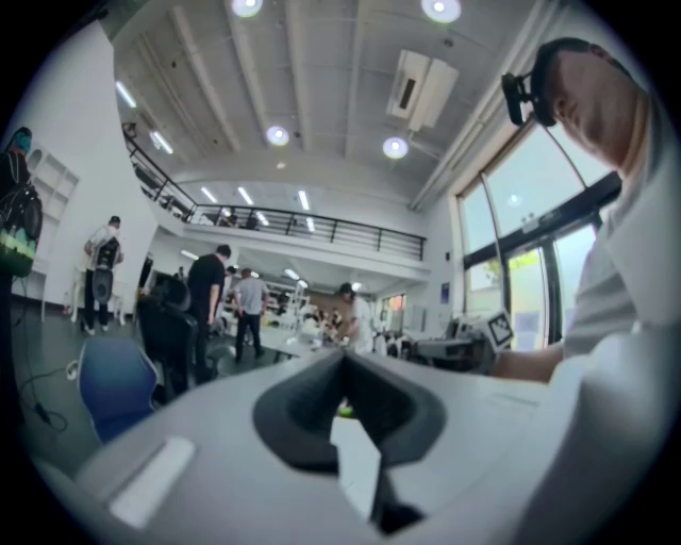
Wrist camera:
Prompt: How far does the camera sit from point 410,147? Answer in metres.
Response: Depth: 3.61 m.

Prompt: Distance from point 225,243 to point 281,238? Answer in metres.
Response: I'd say 1.74 m.

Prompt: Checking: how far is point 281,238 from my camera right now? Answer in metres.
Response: Estimated at 3.85 m.

